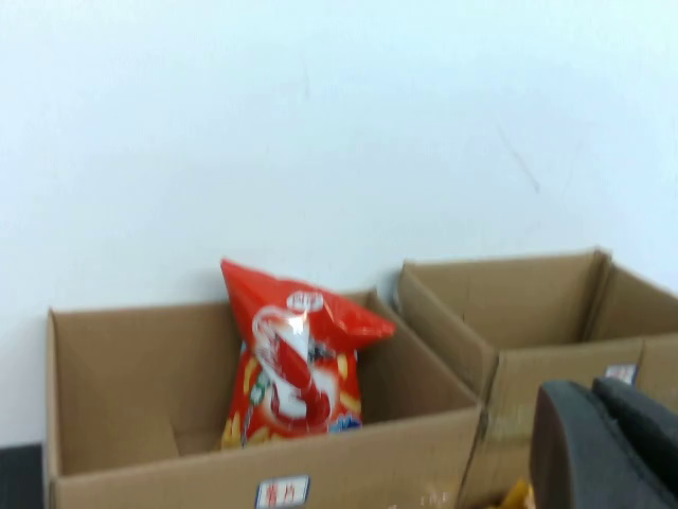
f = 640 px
Compute the depth difference, the point at (395, 123) minus the point at (407, 456). Answer in a sentence.
The point at (395, 123) sits 5.5 inches further back.
Compute the depth difference, the point at (522, 164) minus the point at (217, 47). Answer in a sentence.
The point at (522, 164) sits 6.6 inches further back.
How much distance lies between the point at (217, 47) and the point at (395, 123), point to point? Tell me briefly.
Best guess: 7.3 inches.
what's the real distance the point at (407, 456) to the point at (434, 326)
Tell me briefly.
Around 6.4 inches.
Quick sanity check: the point at (434, 326) more than 12 inches out from the camera? Answer yes or no.
Yes.
Between the point at (522, 164) and the point at (481, 303), what's the distance? Tell me briefly.
Best guess: 6.4 inches.
Along the viewing direction, how far away is the point at (481, 303)? Answer in a sentence.
The camera is 28.9 inches from the point at (481, 303).
